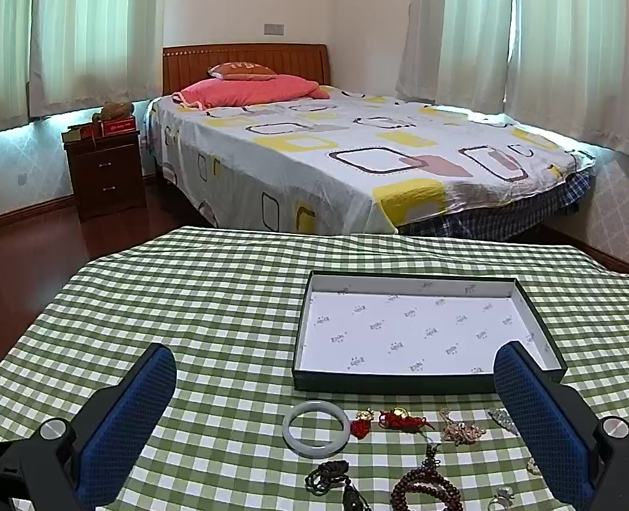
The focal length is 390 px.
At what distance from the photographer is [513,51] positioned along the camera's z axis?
5.326 feet

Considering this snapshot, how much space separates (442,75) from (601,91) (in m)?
0.927

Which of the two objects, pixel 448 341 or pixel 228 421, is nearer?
pixel 228 421

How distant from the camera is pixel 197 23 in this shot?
2.222m

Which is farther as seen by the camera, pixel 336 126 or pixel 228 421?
pixel 336 126

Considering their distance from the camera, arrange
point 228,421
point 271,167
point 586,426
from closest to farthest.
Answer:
1. point 586,426
2. point 228,421
3. point 271,167

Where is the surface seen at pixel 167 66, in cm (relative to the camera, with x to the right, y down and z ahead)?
(-98.1, -121.8, 217.7)

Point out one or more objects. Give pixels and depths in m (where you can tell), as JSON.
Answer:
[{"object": "brown bead bracelet", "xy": [426, 499]}, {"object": "red charm", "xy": [401, 421], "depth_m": 0.364}, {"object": "silver ring", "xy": [500, 500]}, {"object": "bed", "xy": [361, 161], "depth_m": 0.991}, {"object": "green-checked tablecloth", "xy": [210, 310], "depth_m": 0.541}, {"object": "open dark-green box", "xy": [426, 379], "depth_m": 0.391}]

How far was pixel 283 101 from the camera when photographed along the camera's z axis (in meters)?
2.222

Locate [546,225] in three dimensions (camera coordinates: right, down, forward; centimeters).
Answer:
(124.0, -15.2, 180.2)

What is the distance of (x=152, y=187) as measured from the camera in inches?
95.25

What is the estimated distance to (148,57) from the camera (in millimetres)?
2021

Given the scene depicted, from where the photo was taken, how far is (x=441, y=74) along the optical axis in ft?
6.374

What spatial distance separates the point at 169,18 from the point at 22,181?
1.444 m

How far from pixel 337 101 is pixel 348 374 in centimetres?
217.7

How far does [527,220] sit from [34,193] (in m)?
2.731

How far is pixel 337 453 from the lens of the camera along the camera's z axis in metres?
0.341

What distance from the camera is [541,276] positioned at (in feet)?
1.994
